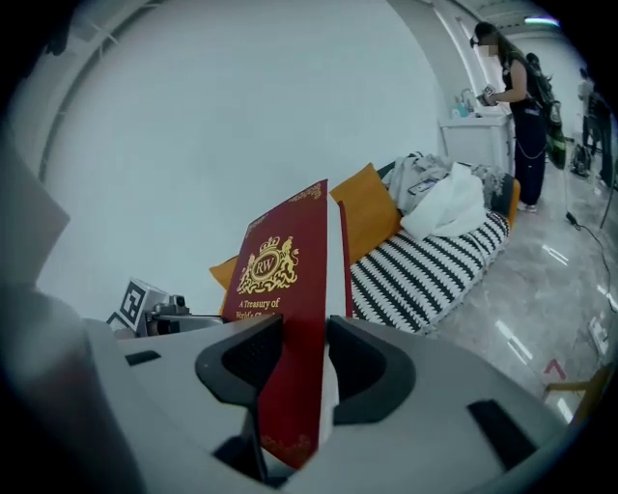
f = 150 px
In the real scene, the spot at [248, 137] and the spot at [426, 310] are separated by 1.044 m, point to point.
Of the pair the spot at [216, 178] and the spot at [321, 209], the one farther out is the spot at [216, 178].
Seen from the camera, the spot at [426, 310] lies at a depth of 0.395 m.
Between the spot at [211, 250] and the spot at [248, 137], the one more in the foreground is the spot at [248, 137].
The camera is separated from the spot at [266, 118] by 0.564 m.
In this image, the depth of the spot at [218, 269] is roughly 0.697 m.
